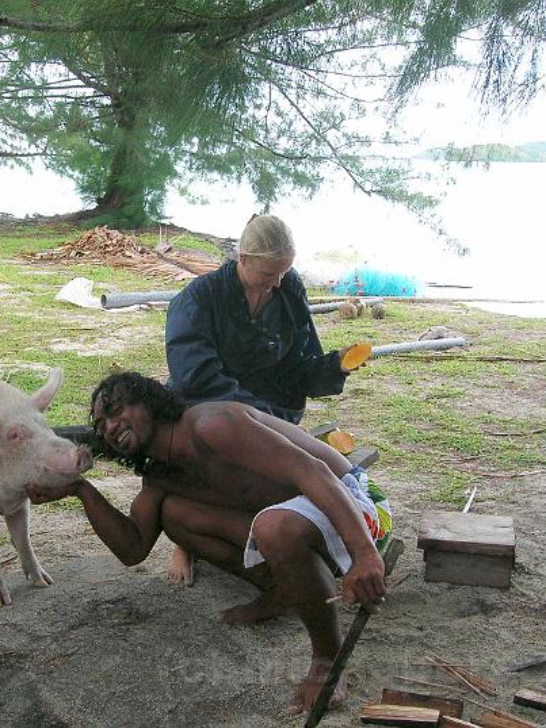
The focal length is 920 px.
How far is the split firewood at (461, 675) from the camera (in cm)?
321.5
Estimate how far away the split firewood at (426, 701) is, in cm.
295.5
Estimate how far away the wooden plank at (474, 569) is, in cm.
389.1
